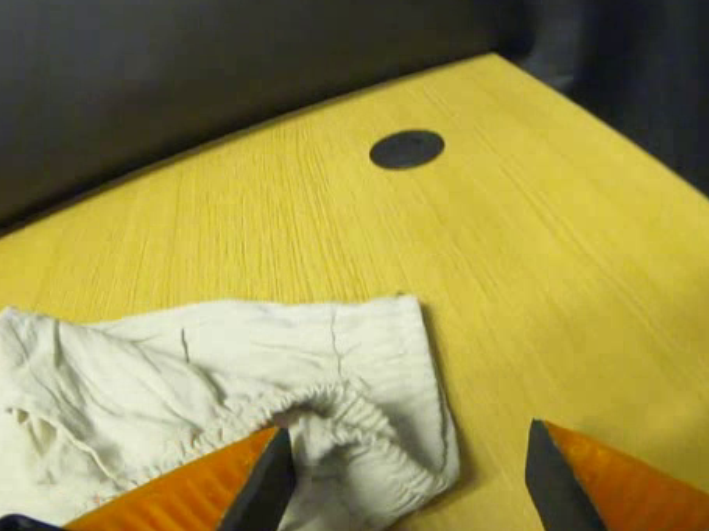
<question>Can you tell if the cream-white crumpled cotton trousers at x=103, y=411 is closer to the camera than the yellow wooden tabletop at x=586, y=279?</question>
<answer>Yes.</answer>
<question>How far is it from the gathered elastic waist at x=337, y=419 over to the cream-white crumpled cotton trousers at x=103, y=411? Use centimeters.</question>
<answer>11.0 cm.</answer>
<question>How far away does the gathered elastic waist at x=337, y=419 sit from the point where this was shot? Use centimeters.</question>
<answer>16.4 cm.</answer>
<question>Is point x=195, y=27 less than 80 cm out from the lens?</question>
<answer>Yes.</answer>
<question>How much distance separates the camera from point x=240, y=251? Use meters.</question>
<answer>0.317 m.</answer>
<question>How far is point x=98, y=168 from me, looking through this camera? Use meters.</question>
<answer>0.435 m.</answer>
